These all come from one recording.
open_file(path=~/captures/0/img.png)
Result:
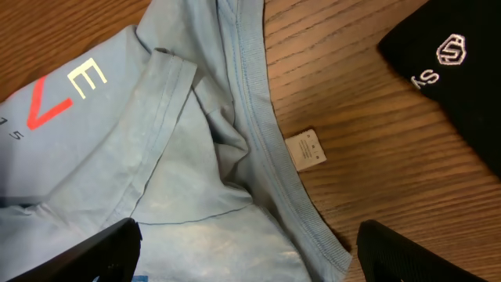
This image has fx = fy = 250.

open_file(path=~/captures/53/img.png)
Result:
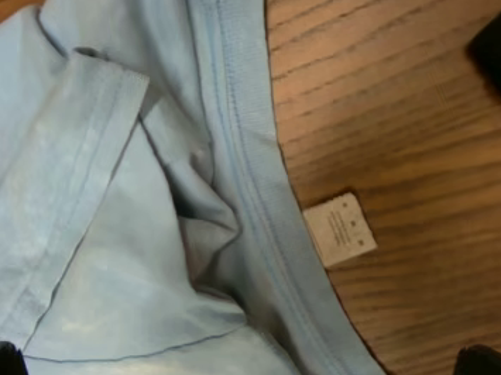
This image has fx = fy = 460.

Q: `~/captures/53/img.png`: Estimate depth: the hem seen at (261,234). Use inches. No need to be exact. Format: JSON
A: {"result_in": 8}
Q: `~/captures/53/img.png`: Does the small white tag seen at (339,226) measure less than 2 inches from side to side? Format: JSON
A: {"result": true}
